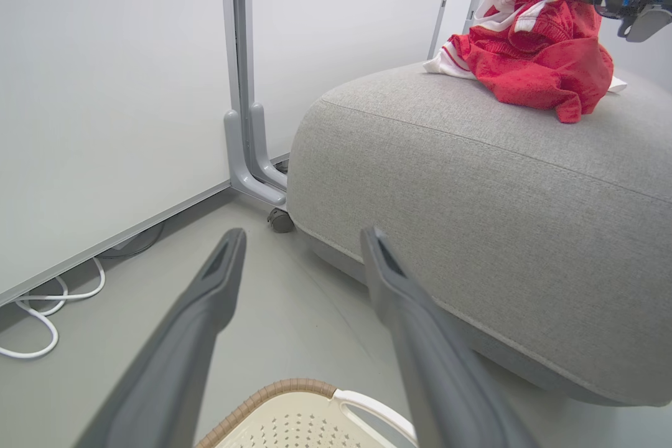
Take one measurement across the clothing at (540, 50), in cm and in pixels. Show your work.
Physical span ≈ 18.4 cm
Opposite edges: (470, 27), (612, 75)
Span in the image = √((612 − 470)² + (75 − 27)²) = 150 px
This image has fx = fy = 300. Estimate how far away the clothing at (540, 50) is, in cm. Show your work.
Depth = focal length × physical span ÷ span in the image = 300 × 18.4 ÷ 150 = 36.8 cm
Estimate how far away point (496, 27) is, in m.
0.39
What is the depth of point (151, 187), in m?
0.58
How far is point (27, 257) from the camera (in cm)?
44.9
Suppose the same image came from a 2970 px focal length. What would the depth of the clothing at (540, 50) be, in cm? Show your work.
Depth = focal length × physical span ÷ span in the image = 2970 × 18.4 ÷ 150 = 364.3 cm
